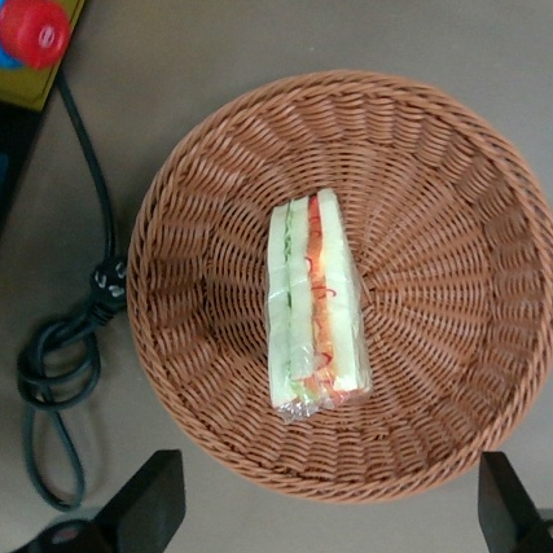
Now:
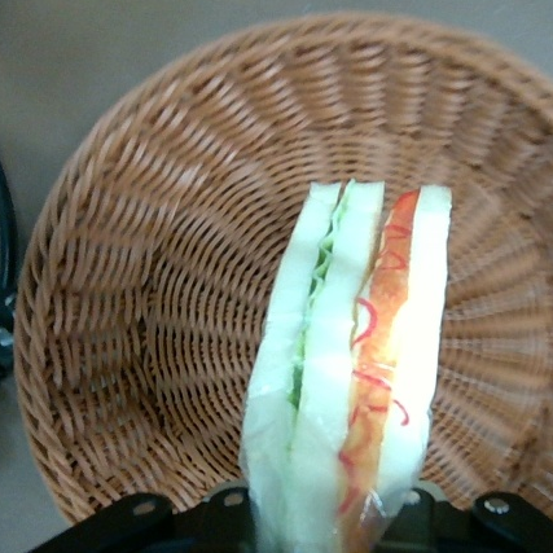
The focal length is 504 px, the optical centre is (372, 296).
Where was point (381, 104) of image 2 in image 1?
[364, 126]
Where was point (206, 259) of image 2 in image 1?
[246, 235]
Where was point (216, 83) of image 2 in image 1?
[251, 120]
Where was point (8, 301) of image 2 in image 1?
[117, 267]
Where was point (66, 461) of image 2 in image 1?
[163, 370]
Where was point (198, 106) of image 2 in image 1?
[239, 135]
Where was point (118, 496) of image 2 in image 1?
[196, 394]
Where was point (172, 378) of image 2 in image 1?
[225, 318]
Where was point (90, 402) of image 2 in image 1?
[174, 333]
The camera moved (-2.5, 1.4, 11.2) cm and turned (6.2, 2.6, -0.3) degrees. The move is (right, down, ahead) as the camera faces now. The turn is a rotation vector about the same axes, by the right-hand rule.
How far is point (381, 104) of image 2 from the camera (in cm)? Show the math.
In image 1: (364, 126)
Lens distortion: small
With the camera's turn undone = (364, 126) rotated by (-6.2, -2.6, 0.3) degrees = (342, 185)
Shift in y = 185 - 104 = 81 px
Pixels from centre = 185 - 296 = -111 px
Depth = (focal length · move down - pixels from centre · move ahead) / shift = (504 · 1.4 - (-111) · 11.2) / 81 = (705.6 - (-1243.2)) / 81 = 1948.8 / 81 = 24.1 cm
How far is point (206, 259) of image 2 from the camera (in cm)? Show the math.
In image 1: (246, 235)
Lens distortion: small
With the camera's turn undone = (246, 235) rotated by (-6.2, -2.6, 0.3) degrees = (223, 289)
Shift in y = 289 - 259 = 30 px
Pixels from centre = 289 - 296 = -7 px
Depth = (focal length · move down - pixels from centre · move ahead) / shift = (504 · 1.4 - (-7) · 11.2) / 30 = (705.6 - (-78.4)) / 30 = 784 / 30 = 26.1 cm
